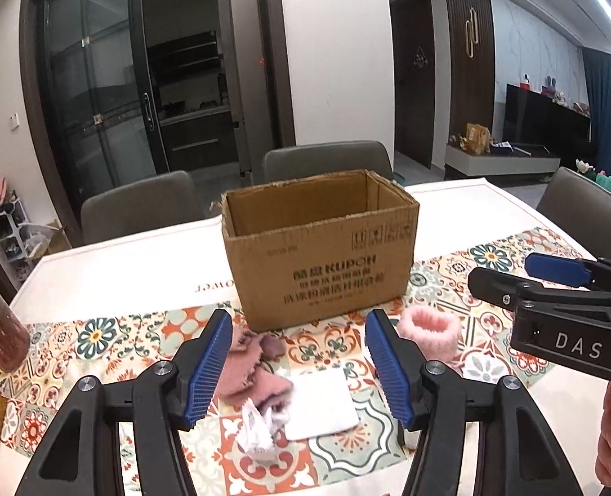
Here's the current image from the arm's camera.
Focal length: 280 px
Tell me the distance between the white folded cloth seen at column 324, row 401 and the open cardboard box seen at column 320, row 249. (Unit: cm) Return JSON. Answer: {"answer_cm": 17.2}
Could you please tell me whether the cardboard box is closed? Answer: No, it's open.
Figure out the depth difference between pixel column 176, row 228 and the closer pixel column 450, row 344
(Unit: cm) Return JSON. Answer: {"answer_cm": 35.6}
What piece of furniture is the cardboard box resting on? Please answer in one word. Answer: Table
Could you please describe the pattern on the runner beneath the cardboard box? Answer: It has a colourful patchwork of floral and geometric tile designs.
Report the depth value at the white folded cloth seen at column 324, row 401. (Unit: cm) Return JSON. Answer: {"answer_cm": 27.2}
